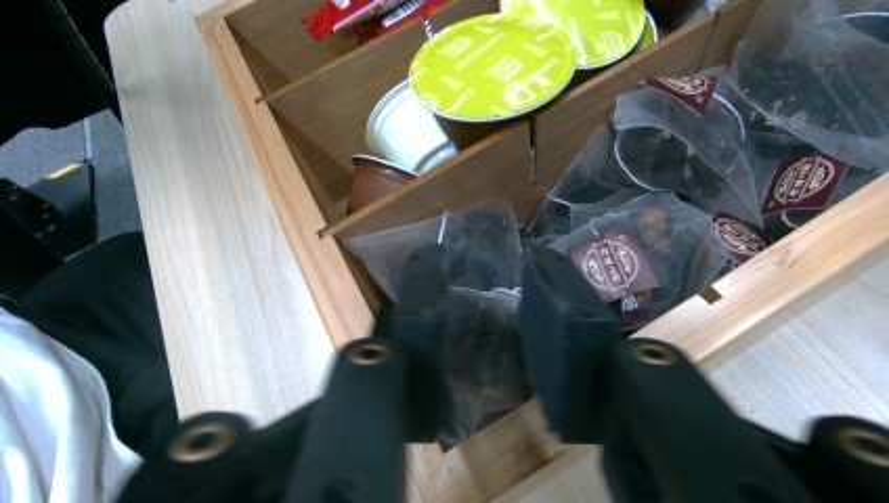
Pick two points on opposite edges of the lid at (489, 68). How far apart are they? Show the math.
True size: about 5.1 cm
Edge pixels: (412, 68), (573, 68)
Apparent size = 573 - 412 = 161 px
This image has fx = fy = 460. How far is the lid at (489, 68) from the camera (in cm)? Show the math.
Distance = focal length * true size / apparent size = 460 * 5.1 / 161 = 14.6 cm
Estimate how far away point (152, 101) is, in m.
0.31
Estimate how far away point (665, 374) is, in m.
0.06
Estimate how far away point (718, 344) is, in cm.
9.5
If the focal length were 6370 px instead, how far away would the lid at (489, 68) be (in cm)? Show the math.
Distance = focal length * true size / apparent size = 6370 * 5.1 / 161 = 201.8 cm
